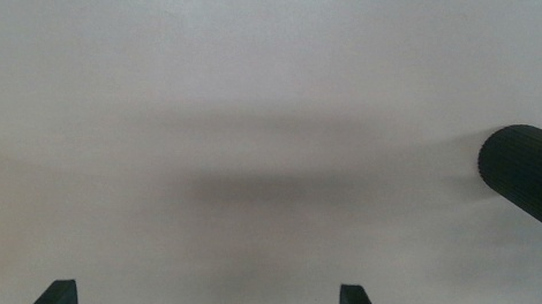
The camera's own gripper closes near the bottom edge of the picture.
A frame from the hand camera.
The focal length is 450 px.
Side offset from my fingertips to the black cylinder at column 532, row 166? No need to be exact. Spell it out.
right: three hundred twenty-six millimetres
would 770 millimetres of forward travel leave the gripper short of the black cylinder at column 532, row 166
no
